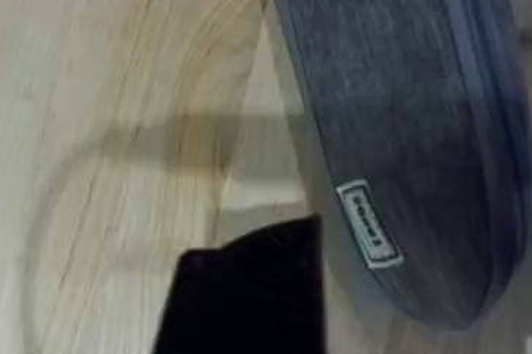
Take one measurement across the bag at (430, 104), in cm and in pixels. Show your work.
True size: about 8.3 cm
Edges: (318, 134), (523, 80)
Size in pixels = sqrt((523 - 318)^2 + (134 - 80)^2) = 212 px
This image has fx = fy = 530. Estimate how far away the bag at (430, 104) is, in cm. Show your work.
Depth = focal length * true size / size in pixels = 530 * 8.3 / 212 = 20.8 cm
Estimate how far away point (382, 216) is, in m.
0.21
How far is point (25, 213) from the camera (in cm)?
25.6
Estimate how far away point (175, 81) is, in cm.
26.4
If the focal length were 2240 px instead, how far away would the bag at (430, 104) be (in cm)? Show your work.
Depth = focal length * true size / size in pixels = 2240 * 8.3 / 212 = 87.7 cm
